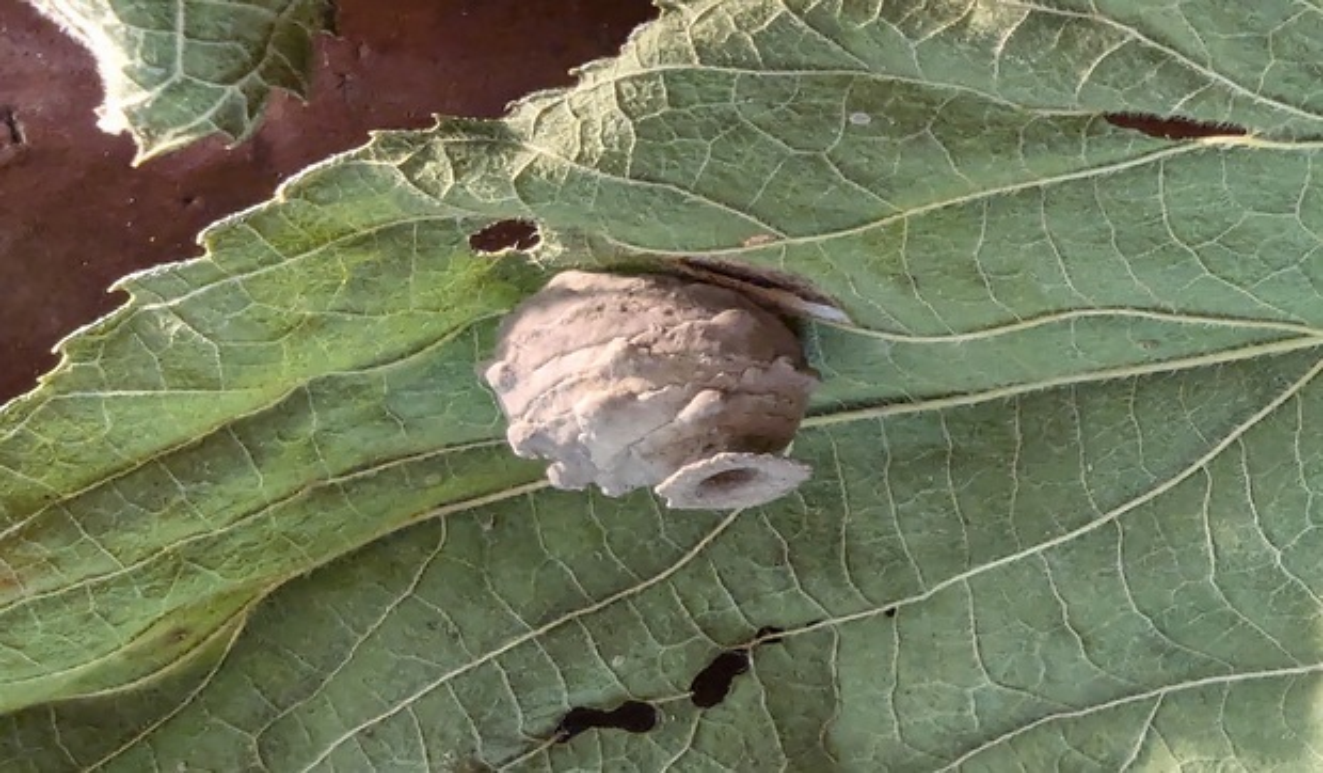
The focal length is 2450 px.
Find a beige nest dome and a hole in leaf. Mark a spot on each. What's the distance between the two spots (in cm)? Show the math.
Beige nest dome: at (656, 387), depth ≈ 10.4 cm
Hole in leaf: at (1172, 127), depth ≈ 10.5 cm
Difference in the image plane ≈ 2.5 cm
Depth difference = 10.5 − 10.4 = 0.1 cm
Straight-line distance = √(difference in the image plane² + depth difference²) = √(2.5² + 0.1²) = 2.5 cm
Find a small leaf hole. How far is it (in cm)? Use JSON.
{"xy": [609, 720], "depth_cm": 12.0}
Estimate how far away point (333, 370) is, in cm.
11.4
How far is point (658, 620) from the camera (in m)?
0.119
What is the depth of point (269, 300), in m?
0.109
